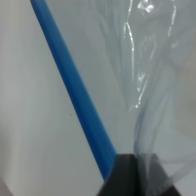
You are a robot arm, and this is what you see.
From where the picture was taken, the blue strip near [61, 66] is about 0.44 m away.
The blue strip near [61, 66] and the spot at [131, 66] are 0.13 m apart.
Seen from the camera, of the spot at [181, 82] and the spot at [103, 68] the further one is the spot at [103, 68].
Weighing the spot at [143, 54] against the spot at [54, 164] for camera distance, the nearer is the spot at [143, 54].
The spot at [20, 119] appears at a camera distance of 0.54 m.
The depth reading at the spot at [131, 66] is 0.32 m.
